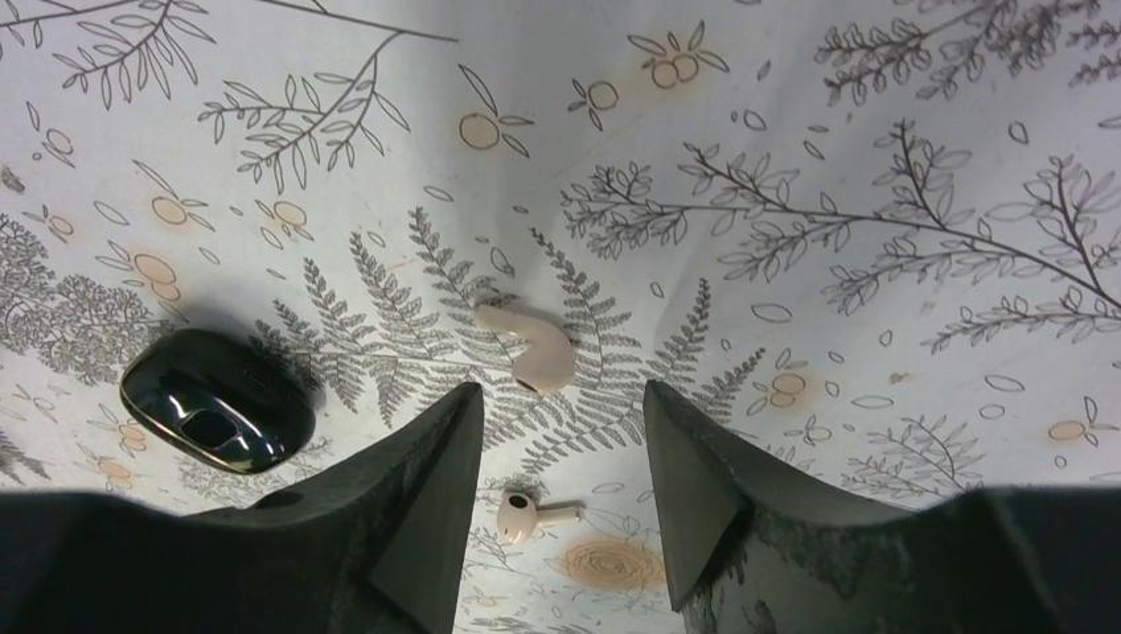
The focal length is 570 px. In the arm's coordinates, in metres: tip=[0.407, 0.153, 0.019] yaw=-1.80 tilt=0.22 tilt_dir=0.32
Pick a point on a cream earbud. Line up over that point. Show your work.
Cream earbud: at (546, 362)
Where the gripper would land: (565, 377)
Gap right in the image ~ -0.005 m
Gap up in the image ~ 0.005 m
Image right, in the arm's axes = (cos(yaw), sin(yaw)) = (cos(-1.80), sin(-1.80)) = (-0.227, -0.974)
Image up, in the arm's axes = (-sin(yaw), cos(yaw)) = (0.974, -0.227)
Move = gap right * image right + gap up * image up = -0.005 * (-0.227, -0.974) + 0.005 * (0.974, -0.227) = (0.006, 0.004) m
Goal = tip + move = (0.407, 0.153) + (0.006, 0.004) = (0.413, 0.157) m
Distance to move = sqrt(0.006**2 + 0.004**2) = 0.007 m
Lined up before moving (within 0.02 m)? 0.007 < 0.02, so yes
